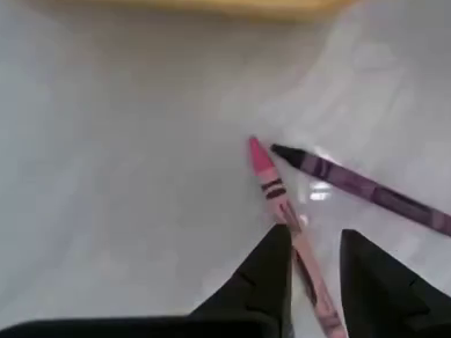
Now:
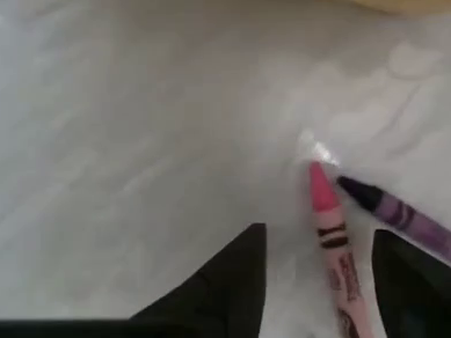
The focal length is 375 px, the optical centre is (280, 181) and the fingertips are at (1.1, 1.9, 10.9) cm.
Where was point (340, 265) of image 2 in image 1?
[280, 210]
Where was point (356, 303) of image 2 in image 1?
[299, 239]
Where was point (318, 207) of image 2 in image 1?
[258, 169]
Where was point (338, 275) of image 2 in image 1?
[280, 217]
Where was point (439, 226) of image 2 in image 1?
[355, 173]
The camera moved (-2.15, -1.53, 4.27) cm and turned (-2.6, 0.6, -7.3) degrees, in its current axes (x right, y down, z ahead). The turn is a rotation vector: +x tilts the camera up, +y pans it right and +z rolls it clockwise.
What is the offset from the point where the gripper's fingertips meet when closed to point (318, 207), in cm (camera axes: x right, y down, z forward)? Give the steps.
Same point in image 1: (258, 169)
Lens distortion: small
Corrected for the turn = (258, 169) rotated by (2.6, -0.6, 7.3) degrees = (257, 149)
Disparity in x = 257 - 318 = -61 px
Pixels from centre = 257 - 280 = -23 px
Depth = (focal length * move right - pixels from centre * move ahead) / disparity = (375 * (-2.15) - (-23) * 4.27) / (-61) = (-806.25 - (-98.21)) / (-61) = -708.04 / (-61) = 11.6 cm
Right of the camera = (x - centre x) * depth / focal length = (318 - 280) * 11.6 / 375 = 1.2 cm
Down from the camera = (y - centre y) * depth / focal length = (207 - 181) * 11.6 / 375 = 0.8 cm
From the fingertips = (right, down, depth) - fingertips = (1.2, 0.8, 11.6) - (1.1, 1.9, 10.9) = (0.1, -1.1, 0.7) cm
Between the fingers? maybe
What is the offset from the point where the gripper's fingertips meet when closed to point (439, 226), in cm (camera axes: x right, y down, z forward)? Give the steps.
Same point in image 1: (355, 173)
Lens distortion: small
Corrected for the turn = (355, 173) rotated by (2.6, -0.6, 7.3) degrees = (353, 165)
Disparity in x = 353 - 439 = -86 px
Pixels from centre = 353 - 280 = 73 px
Depth = (focal length * move right - pixels from centre * move ahead) / disparity = (375 * (-2.15) - 73 * 4.27) / (-86) = (-806.25 - 311.71) / (-86) = -1117.96 / (-86) = 13.0 cm
Right of the camera = (x - centre x) * depth / focal length = (439 - 280) * 13.0 / 375 = 5.5 cm
Down from the camera = (y - centre y) * depth / focal length = (226 - 181) * 13.0 / 375 = 1.6 cm
From the fingertips = (right, down, depth) - fingertips = (5.5, 1.6, 13.0) - (1.1, 1.9, 10.9) = (4.4, -0.3, 2.1) cm
Between the fingers? no
